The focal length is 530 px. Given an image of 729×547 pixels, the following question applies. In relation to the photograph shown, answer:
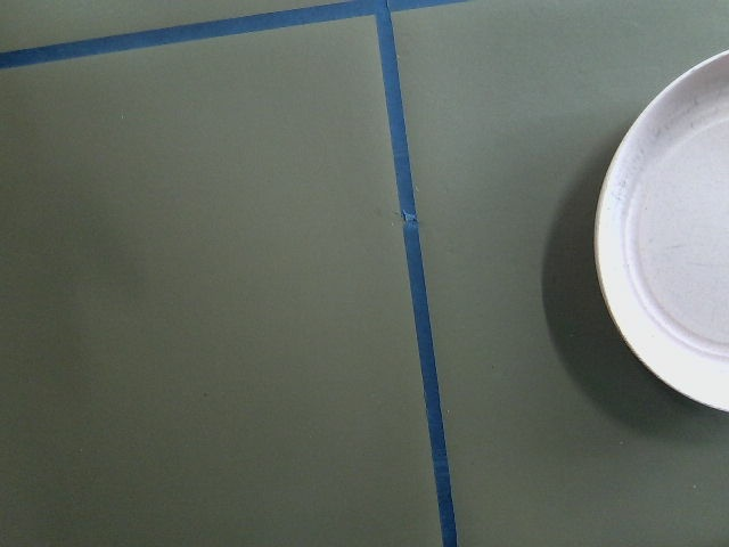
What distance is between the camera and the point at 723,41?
33.7 centimetres

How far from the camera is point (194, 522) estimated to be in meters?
0.36

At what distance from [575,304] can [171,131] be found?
0.940ft

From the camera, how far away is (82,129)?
340 mm

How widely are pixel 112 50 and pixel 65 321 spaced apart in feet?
0.58

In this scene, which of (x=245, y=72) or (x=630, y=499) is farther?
(x=630, y=499)

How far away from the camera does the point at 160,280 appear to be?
0.35 meters

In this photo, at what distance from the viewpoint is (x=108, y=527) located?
364mm

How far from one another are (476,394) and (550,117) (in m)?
0.19

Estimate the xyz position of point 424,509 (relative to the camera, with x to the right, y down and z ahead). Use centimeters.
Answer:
(4.1, 16.0, 36.3)

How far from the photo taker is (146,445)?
0.36 metres

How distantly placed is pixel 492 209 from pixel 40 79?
11.88 inches

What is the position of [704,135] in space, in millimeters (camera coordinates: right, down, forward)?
(217, -91, 338)

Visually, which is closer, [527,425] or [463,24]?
[463,24]

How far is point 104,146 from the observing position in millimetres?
341

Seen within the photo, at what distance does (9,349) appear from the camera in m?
0.35

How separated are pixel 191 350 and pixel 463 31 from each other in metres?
0.27

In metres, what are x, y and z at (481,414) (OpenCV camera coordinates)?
(0.078, 0.093, 0.357)

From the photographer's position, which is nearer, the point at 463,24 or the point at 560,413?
the point at 463,24

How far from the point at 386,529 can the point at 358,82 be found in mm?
299

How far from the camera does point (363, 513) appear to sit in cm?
36.3
